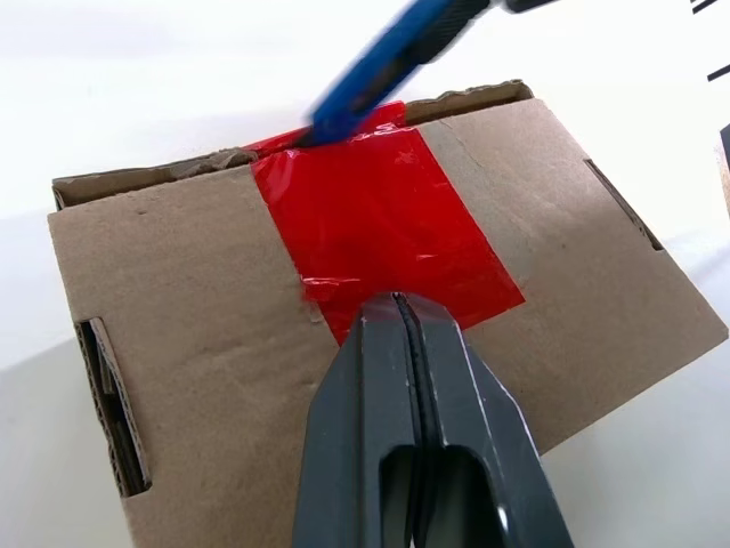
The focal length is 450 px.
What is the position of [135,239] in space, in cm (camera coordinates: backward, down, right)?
(-10.6, -0.9, -5.4)

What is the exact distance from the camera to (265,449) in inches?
3.47

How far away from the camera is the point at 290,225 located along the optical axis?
11.6cm

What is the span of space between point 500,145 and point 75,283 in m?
0.126

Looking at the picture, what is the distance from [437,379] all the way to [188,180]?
85mm

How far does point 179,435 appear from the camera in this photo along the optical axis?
3.42 inches

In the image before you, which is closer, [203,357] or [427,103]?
[203,357]

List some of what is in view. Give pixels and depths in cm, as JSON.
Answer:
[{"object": "red tape", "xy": [382, 234], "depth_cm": 12.1}]

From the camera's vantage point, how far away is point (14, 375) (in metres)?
0.102

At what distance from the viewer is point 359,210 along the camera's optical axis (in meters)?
0.123

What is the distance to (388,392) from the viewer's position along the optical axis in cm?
6.3

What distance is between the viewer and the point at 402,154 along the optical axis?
0.446 feet

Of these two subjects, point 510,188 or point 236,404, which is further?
point 510,188

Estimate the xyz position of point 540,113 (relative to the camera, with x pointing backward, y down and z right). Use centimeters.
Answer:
(-15.9, -5.8, 6.3)

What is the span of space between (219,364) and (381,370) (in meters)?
0.045

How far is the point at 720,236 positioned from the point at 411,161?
0.131 meters

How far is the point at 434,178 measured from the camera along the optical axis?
5.27 inches
